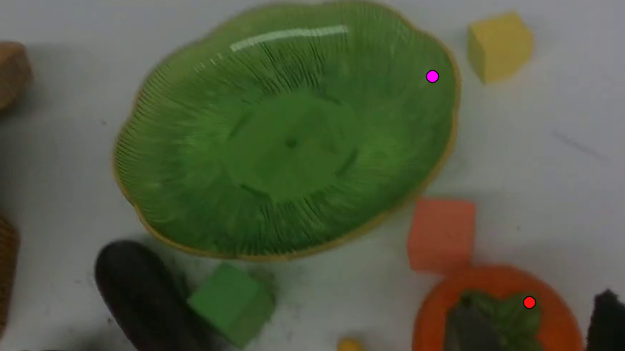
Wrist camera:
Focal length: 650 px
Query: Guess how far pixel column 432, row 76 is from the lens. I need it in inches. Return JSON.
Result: {"value_in": 18}
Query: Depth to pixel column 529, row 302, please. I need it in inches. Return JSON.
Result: {"value_in": 12}
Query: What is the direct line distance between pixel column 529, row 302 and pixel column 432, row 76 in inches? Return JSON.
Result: {"value_in": 8}
